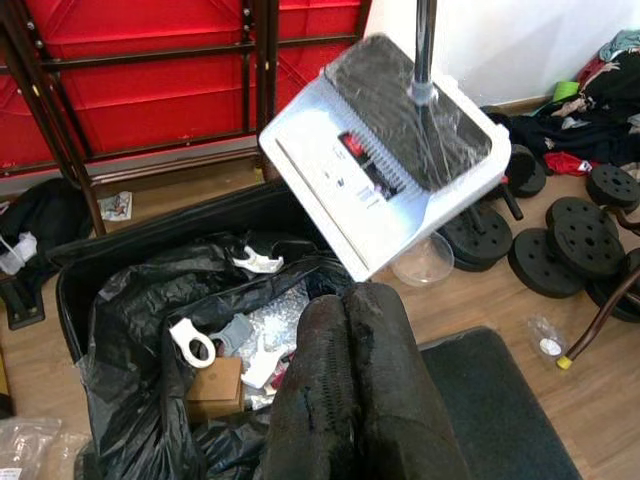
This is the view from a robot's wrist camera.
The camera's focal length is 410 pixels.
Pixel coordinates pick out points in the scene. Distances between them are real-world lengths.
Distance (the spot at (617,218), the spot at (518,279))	47.1cm.
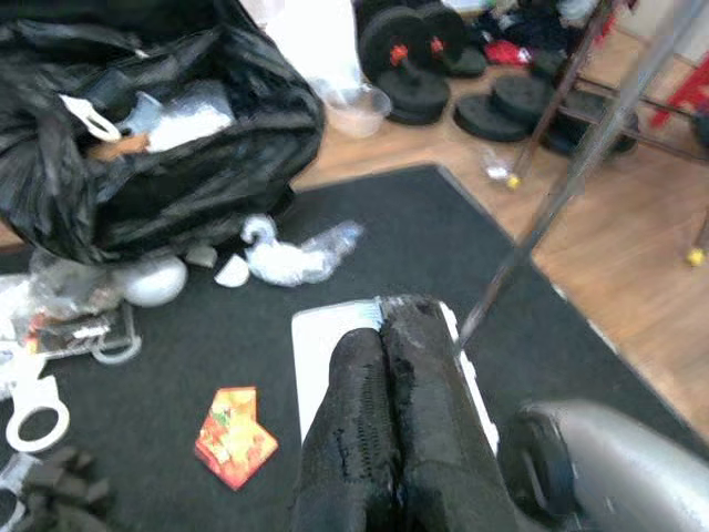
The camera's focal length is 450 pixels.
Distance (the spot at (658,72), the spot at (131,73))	73.6cm.
